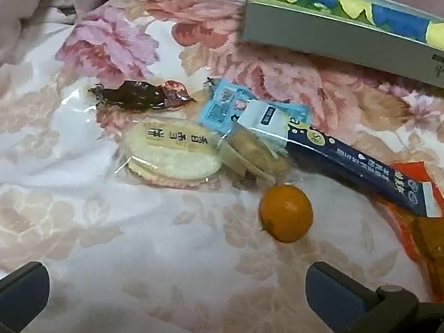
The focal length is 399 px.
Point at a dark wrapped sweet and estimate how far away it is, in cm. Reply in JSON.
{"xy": [138, 96], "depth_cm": 33.7}
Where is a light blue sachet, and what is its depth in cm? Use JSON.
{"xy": [226, 104], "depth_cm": 33.6}
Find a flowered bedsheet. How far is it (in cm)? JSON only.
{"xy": [45, 197], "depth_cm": 24.3}
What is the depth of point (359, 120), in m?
0.34
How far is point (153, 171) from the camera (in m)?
0.27
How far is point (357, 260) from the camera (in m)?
0.23
